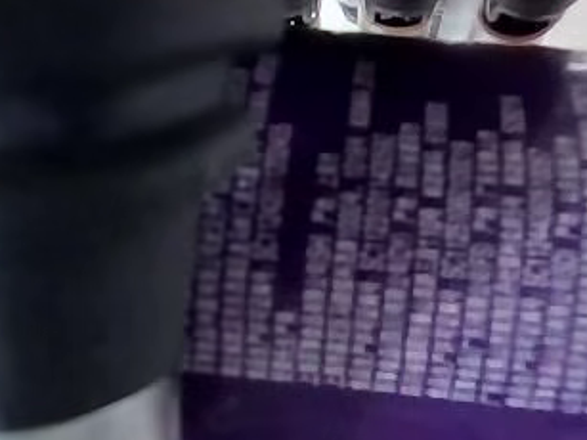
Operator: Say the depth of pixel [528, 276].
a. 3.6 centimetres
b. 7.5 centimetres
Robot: b
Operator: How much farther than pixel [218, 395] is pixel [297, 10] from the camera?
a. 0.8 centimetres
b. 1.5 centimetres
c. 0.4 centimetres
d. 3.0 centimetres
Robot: d
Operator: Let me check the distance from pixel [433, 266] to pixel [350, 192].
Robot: 1.5 centimetres
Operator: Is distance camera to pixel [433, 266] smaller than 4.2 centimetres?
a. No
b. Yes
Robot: a
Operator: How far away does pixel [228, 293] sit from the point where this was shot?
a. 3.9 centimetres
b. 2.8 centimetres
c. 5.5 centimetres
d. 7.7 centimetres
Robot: d
